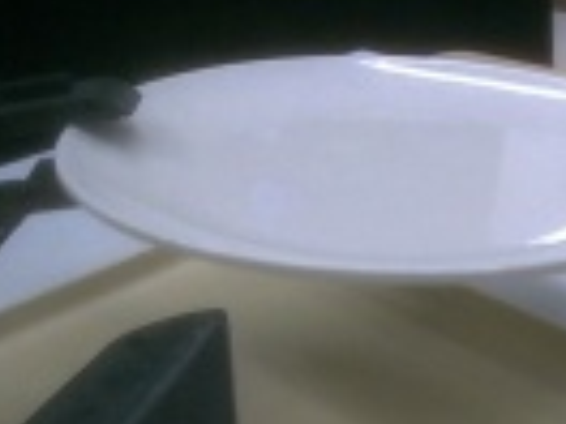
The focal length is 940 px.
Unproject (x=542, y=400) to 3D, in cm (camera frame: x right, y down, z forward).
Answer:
(8.9, 6.5, 30.7)

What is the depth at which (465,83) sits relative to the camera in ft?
1.326

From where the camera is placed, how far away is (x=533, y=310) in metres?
0.362

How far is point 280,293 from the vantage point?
0.406m

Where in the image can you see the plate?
[400, 160]

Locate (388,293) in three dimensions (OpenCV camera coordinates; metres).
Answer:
(0.045, 0.034, 0.390)

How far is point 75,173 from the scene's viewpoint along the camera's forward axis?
0.972 feet

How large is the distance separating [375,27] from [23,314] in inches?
20.13

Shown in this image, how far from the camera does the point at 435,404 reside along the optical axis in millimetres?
317

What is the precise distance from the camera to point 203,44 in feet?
2.483

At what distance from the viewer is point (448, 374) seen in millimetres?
331

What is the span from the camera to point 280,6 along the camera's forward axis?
2.584 feet
